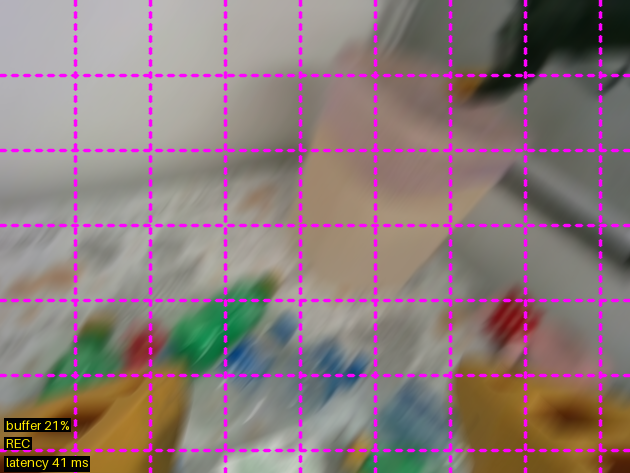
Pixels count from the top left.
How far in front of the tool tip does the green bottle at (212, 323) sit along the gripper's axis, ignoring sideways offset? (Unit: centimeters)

28.3

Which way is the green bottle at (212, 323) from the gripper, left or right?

left

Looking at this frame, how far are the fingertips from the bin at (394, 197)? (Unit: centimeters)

40.0

